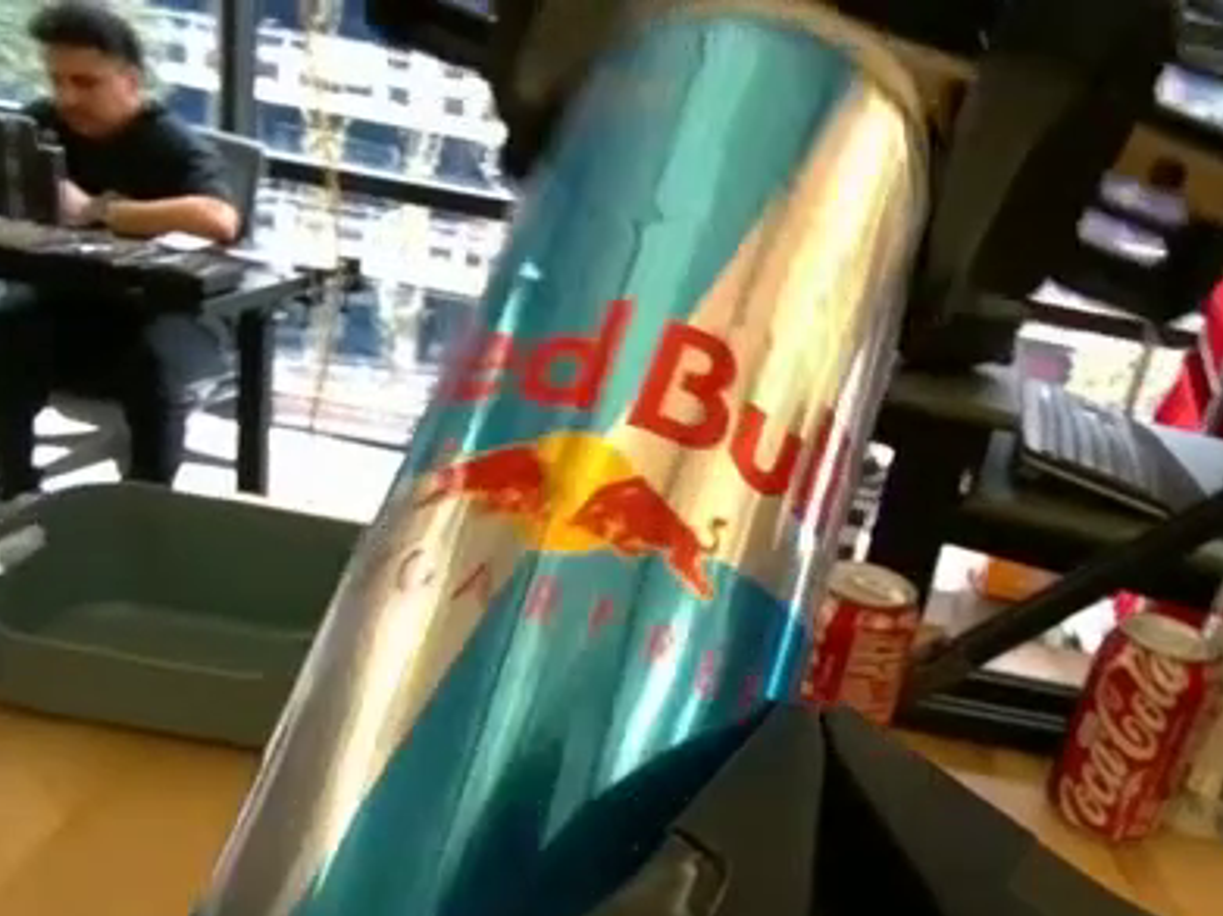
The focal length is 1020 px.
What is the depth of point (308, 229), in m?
3.125
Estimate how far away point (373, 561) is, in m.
0.103
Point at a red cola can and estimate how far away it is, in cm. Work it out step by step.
Location: (1149, 686)
Endpoints: (1089, 827), (1179, 624)
Size in pixels = √((1179 - 1089)² + (827 - 624)²) = 222 px
True size ≈ 12.7 cm
Depth = focal length · true size / size in pixels = 1020 · 12.7 / 222 = 58.4 cm
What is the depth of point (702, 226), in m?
0.109
